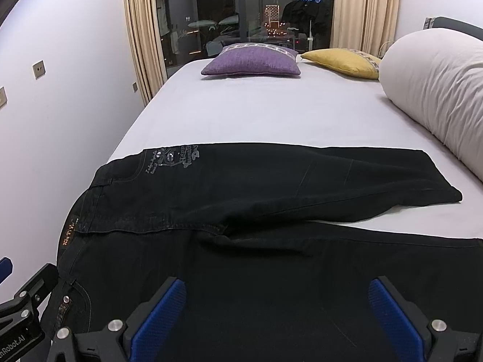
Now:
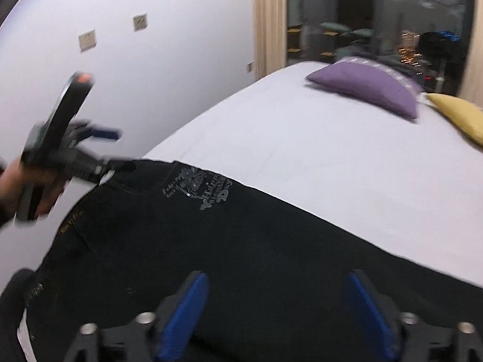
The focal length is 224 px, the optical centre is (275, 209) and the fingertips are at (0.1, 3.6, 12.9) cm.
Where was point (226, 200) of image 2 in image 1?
[199, 156]
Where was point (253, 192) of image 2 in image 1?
[215, 145]
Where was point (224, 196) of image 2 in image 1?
[197, 154]
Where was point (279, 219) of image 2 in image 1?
[243, 151]
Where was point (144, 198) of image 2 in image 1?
[134, 181]
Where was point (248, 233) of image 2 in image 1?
[228, 164]
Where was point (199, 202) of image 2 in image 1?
[180, 165]
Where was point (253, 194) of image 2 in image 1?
[216, 146]
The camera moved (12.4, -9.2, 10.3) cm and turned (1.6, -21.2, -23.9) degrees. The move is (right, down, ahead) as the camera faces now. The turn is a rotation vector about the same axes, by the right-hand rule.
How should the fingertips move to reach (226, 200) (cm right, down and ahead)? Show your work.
Match in image 1: (199, 156)
Lens distortion: small
Without the rotation = (199, 156) rotated by (-1.6, 21.2, 23.9) degrees = (308, 156)
Shift in x = 308 - 226 = 82 px
Pixels from centre = 308 - 275 = 33 px
Depth = (focal length * move right - pixels from centre * move ahead) / shift = (224 * 12.4 - 33 * 10.3) / 82 = (2777.6 - 339.9) / 82 = 2437.7 / 82 = 29.7 cm
Right of the camera = (x - centre x) * depth / focal length = (226 - 275) * 29.7 / 224 = -6.5 cm
Down from the camera = (y - centre y) * depth / focal length = (200 - 209) * 29.7 / 224 = -1.2 cm
From the fingertips = (right, down, depth) - fingertips = (-6.5, -1.2, 29.7) - (0.1, 3.6, 12.9) = (-6.6, -4.8, 16.8) cm
Between the fingers? no
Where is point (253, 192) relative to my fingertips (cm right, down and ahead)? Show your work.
Match in image 1: (215, 145)
Lens distortion: small
Without the rotation = (215, 145) rotated by (-1.6, 21.2, 23.9) degrees = (326, 151)
Shift in x = 326 - 253 = 73 px
Pixels from centre = 326 - 275 = 51 px
Depth = (focal length * move right - pixels from centre * move ahead) / shift = (224 * 12.4 - 51 * 10.3) / 73 = (2777.6 - 525.3) / 73 = 2252.3 / 73 = 30.9 cm
Right of the camera = (x - centre x) * depth / focal length = (253 - 275) * 30.9 / 224 = -3.0 cm
Down from the camera = (y - centre y) * depth / focal length = (192 - 209) * 30.9 / 224 = -2.3 cm
From the fingertips = (right, down, depth) - fingertips = (-3.0, -2.3, 30.9) - (0.1, 3.6, 12.9) = (-3.1, -5.9, 18.0) cm
Between the fingers? no
